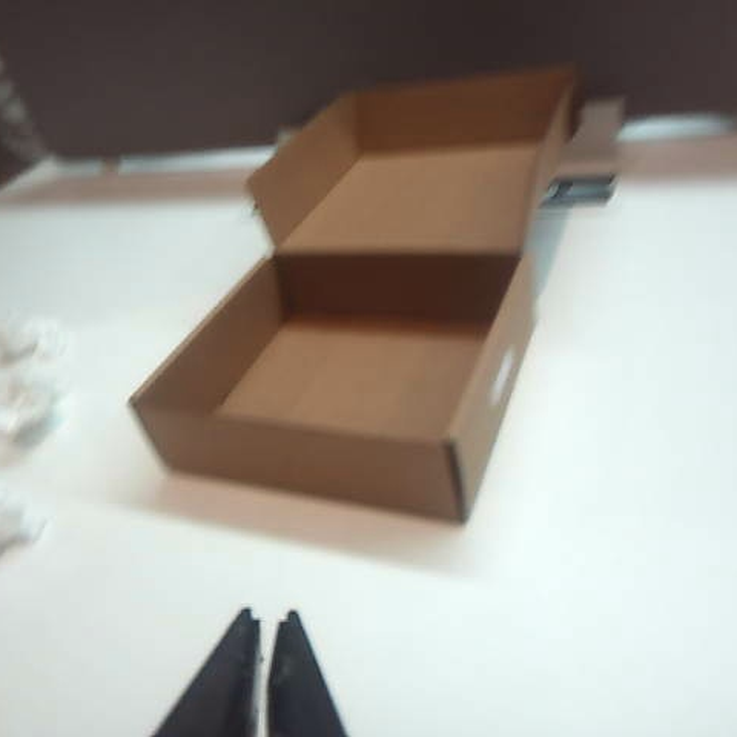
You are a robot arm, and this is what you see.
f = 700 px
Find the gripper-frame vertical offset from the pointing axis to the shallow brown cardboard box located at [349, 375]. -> 7.1 in down.
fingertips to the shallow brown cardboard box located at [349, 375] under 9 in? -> No.
